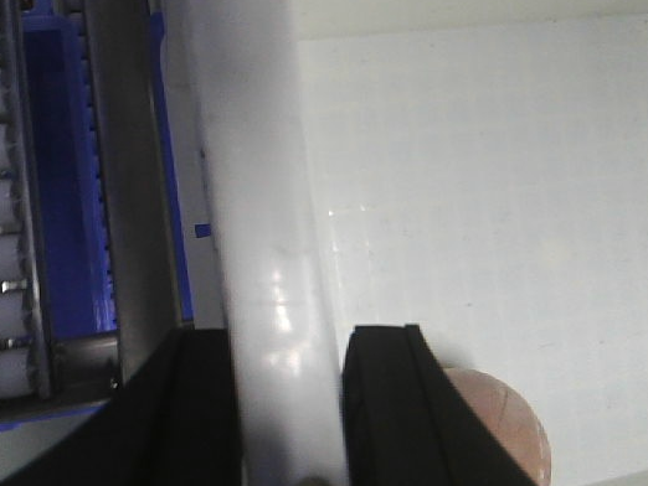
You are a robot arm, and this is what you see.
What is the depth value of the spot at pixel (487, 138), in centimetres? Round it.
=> I'd say 34 cm.
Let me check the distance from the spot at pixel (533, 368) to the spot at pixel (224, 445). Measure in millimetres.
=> That's roughly 296 mm.
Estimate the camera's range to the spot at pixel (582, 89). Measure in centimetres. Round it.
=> I'd estimate 35 cm.
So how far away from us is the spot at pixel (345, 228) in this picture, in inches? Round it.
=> The spot at pixel (345, 228) sits about 13 in away.
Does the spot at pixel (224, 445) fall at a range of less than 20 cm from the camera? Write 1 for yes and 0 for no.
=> 1
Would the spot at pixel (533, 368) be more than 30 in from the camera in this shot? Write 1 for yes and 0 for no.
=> 0
